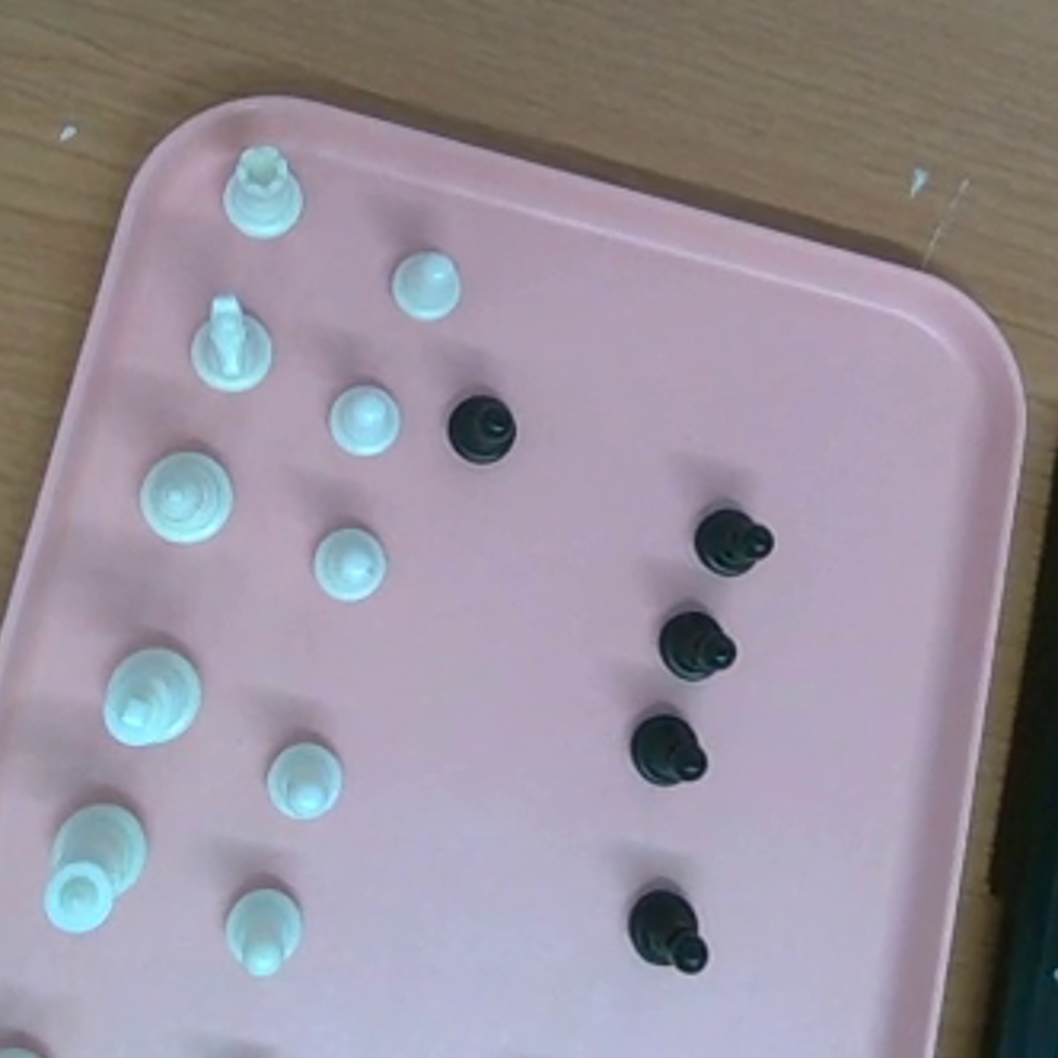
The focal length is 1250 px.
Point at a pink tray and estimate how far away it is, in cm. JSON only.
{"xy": [683, 358], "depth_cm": 30.2}
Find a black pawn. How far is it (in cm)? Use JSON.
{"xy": [661, 916], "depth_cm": 27.7}
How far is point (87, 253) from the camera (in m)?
0.284
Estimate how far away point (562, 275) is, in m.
0.300
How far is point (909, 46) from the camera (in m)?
0.329
